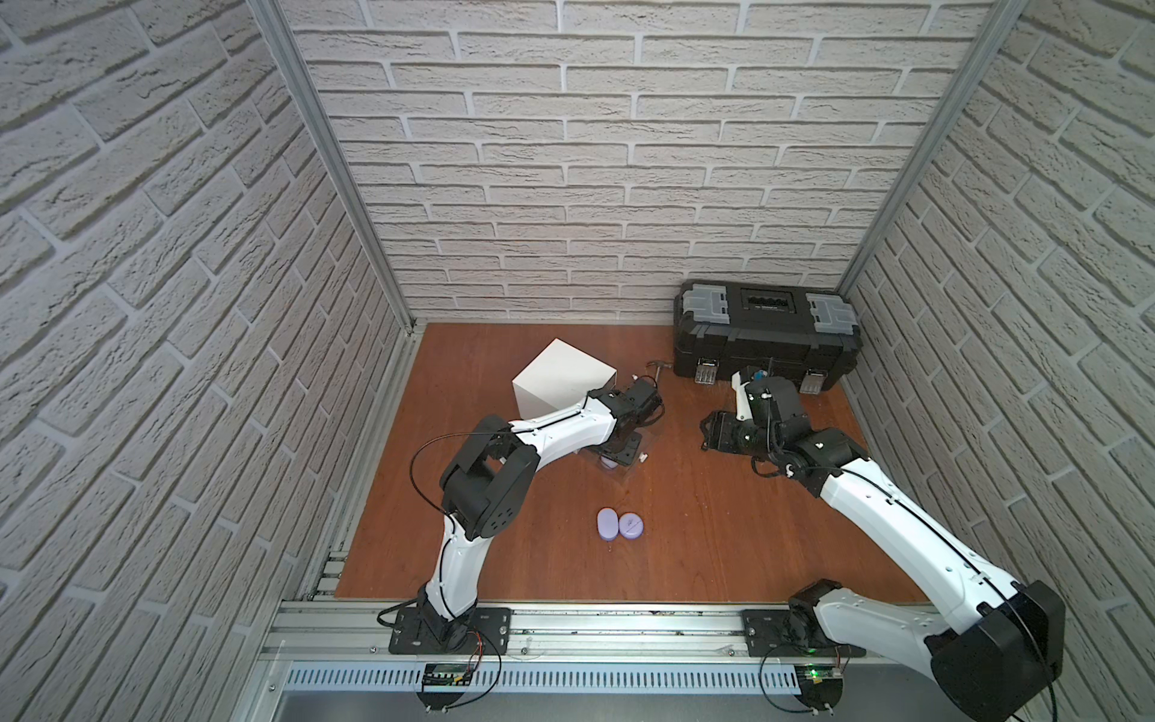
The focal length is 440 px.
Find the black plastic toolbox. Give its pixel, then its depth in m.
(727, 330), 0.981 m
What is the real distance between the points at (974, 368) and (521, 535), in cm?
88.5
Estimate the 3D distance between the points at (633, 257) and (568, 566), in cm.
72.6
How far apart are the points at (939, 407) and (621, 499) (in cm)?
64.8
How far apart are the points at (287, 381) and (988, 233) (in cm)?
124.2
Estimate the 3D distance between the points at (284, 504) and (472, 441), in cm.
49.2
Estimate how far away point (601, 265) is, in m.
1.123
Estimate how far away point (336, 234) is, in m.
0.927
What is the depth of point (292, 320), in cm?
78.9
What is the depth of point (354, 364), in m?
0.999
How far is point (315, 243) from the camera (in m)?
0.855
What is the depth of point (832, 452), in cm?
54.4
